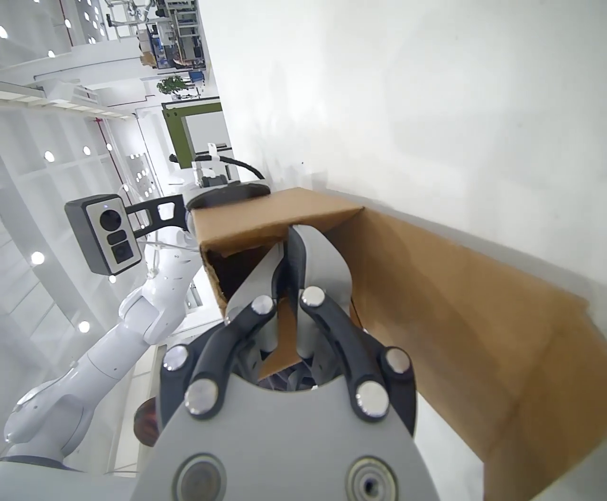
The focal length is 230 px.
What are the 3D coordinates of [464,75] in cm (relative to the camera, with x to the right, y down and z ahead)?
(4.5, -4.3, 5.6)

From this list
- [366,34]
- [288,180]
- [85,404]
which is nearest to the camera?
[366,34]

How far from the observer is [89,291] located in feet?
14.424

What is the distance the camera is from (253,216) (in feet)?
0.404

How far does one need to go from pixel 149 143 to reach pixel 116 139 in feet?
3.007

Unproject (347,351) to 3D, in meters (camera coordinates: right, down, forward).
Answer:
(0.015, 0.035, 0.066)

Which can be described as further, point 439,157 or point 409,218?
point 409,218

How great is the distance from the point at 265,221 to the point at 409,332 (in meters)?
0.087

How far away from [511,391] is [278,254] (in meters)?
0.101

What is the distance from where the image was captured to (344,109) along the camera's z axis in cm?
11.2

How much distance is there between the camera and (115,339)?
0.429 metres

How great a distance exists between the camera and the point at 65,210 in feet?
0.558

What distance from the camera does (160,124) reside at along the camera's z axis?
5775mm

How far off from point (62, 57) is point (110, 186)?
116.92 inches

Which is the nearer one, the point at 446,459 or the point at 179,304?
the point at 446,459

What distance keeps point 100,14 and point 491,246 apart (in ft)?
23.279

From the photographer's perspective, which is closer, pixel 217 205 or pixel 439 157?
pixel 439 157

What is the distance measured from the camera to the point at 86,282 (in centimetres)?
438.9

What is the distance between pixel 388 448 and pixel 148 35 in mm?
6072

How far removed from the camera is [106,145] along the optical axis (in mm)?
5942

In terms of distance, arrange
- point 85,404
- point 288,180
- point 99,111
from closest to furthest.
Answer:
point 288,180 → point 85,404 → point 99,111

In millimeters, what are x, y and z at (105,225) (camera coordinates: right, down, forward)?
(-156, -8, 178)

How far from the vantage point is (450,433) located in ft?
0.329
